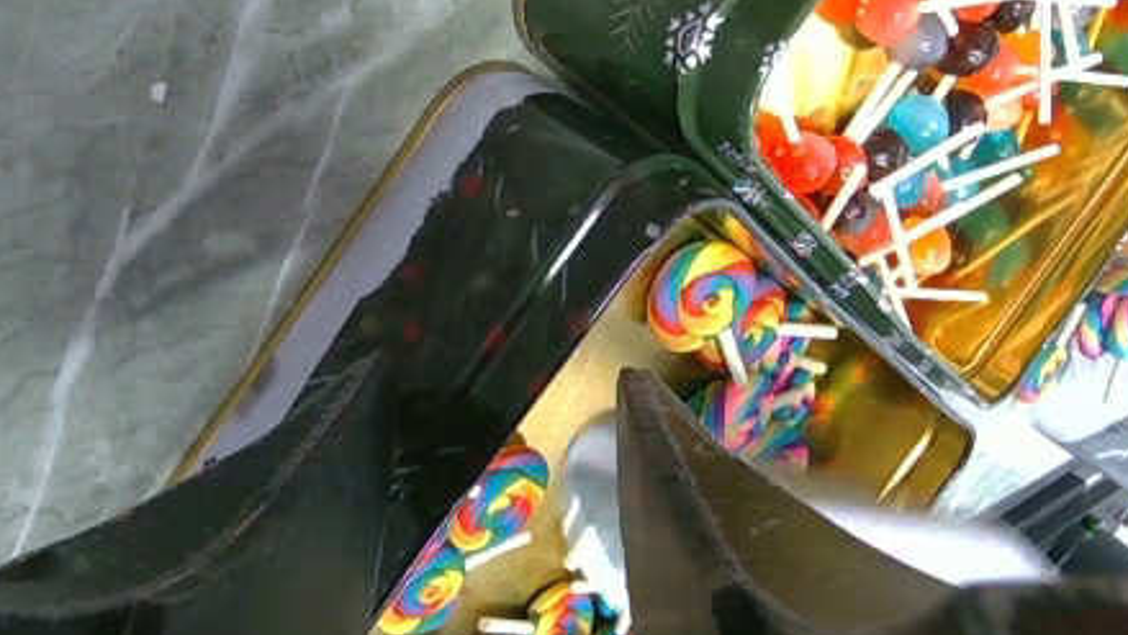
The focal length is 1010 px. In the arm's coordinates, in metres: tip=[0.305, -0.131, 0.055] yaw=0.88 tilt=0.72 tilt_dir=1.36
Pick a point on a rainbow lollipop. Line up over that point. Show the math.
Rainbow lollipop: pixel (705, 284)
Where the gripper would land: (496, 378)
Error right in the image ~ 0.074 m
Error up in the image ~ -0.027 m (as if seen from straight overhead; perspective puts the point's pixel above the landing spot)
Image right, in the arm's axes = (cos(yaw), sin(yaw)) = (cos(0.88), sin(0.88)) = (0.637, 0.771)
Image up, in the arm's axes = (-sin(yaw), cos(yaw)) = (-0.771, 0.637)
Move = error right * image right + error up * image up = 0.074 * (0.637, 0.771) + (-0.027) * (-0.771, 0.637) = (0.068, 0.040) m
New position = tip + move = (0.305, -0.131) + (0.068, 0.040) = (0.373, -0.091) m
Distance to move = sqrt(0.068**2 + 0.040**2) = 0.079 m
Lined up before moving (within 0.02 m)? 0.079 >= 0.02, so no
